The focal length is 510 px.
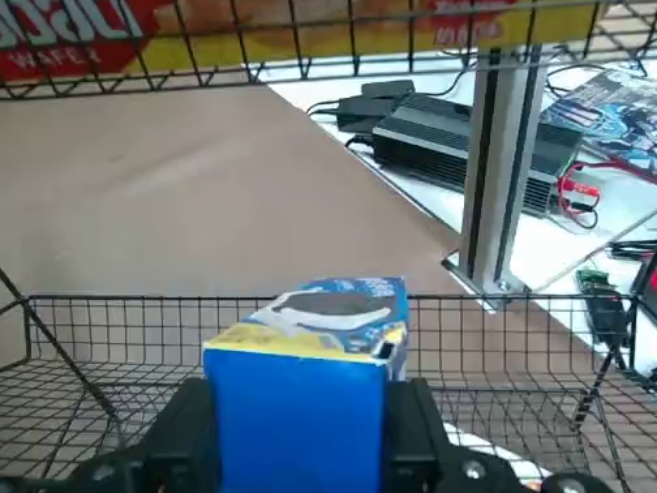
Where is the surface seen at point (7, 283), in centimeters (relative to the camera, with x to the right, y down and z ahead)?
(-21.0, 2.4, 33.2)

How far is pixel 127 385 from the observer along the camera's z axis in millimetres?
468

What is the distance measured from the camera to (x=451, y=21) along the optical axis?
11.3 cm

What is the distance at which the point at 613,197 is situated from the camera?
607 mm

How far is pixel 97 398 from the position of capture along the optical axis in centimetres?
44.4

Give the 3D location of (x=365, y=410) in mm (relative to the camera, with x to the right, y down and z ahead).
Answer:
(9, 39, 121)

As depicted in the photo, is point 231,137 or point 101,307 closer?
point 101,307

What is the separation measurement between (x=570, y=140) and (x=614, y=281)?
19.5 cm

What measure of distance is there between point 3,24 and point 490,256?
0.44m

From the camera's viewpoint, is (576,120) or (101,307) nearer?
(101,307)

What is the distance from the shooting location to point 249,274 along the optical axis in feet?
1.90

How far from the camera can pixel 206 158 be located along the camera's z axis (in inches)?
30.41

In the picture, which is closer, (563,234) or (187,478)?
(187,478)

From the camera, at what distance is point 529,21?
11.2 cm

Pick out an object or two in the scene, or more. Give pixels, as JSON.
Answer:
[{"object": "wire rack", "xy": [503, 358]}]

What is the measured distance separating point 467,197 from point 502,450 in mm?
220

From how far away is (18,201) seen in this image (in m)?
0.74

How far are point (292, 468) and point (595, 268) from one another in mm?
505
